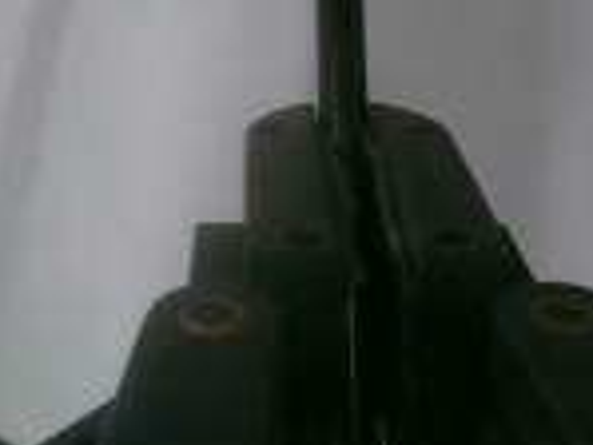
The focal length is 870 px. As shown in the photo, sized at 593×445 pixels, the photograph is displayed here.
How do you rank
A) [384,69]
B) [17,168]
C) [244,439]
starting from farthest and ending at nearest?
[384,69] → [17,168] → [244,439]

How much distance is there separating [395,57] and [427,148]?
84 mm

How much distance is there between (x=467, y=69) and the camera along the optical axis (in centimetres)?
17.8

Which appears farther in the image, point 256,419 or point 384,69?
point 384,69

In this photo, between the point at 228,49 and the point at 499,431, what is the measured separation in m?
0.11

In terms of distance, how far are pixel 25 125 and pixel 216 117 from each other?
35 mm

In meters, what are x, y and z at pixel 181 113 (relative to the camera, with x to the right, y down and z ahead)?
(-0.022, -0.021, 0.162)

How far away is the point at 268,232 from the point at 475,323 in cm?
2.0

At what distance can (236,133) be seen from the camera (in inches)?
6.48

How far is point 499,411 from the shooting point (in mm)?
74

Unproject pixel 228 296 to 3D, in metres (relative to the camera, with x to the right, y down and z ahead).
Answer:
(-0.006, 0.006, 0.075)

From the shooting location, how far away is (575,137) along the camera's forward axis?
18.1 cm

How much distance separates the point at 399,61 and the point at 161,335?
0.12 metres

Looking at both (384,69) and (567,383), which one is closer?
(567,383)

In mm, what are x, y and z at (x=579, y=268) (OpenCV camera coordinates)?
(56, 9, 177)

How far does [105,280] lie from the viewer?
155 mm

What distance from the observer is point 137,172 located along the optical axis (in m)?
0.16

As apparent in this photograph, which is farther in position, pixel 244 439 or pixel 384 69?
pixel 384 69

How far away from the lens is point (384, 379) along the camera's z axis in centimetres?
8.6

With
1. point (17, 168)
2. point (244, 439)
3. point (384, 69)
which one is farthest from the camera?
point (384, 69)

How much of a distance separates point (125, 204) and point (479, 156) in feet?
0.23

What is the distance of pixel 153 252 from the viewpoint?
0.516 ft

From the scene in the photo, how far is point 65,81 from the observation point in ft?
0.52
